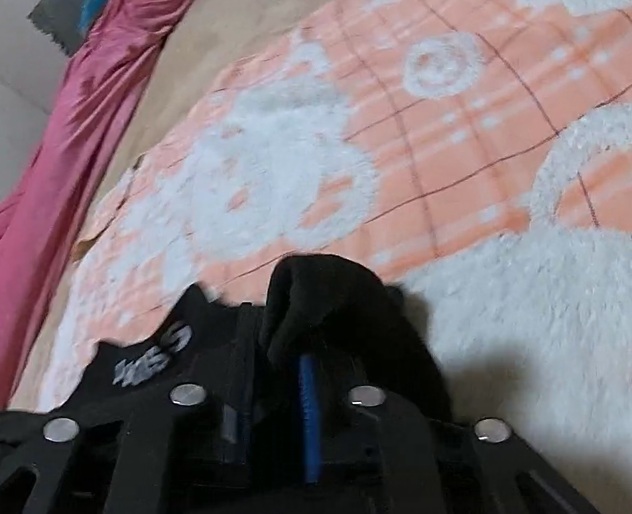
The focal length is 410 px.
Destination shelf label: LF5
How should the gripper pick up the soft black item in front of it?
Pinch a fold gently and lift slowly
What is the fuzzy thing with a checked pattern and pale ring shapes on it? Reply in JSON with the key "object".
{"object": "blanket"}
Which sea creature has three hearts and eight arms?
An octopus
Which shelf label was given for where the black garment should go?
LF5
which is deeper the point at [371, 119] or the point at [2, 212]
point at [2, 212]
depth from camera for the point at [442, 237]
(Unit: mm) Leave out the unit.
193
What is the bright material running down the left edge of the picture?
Pink fabric
Of the point at [60, 40] and the blanket at pixel [569, 95], is the latter farther from the camera? (Y/N)
N.
